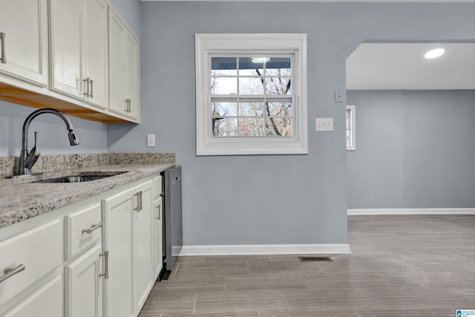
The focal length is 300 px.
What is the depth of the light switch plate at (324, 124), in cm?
291.4
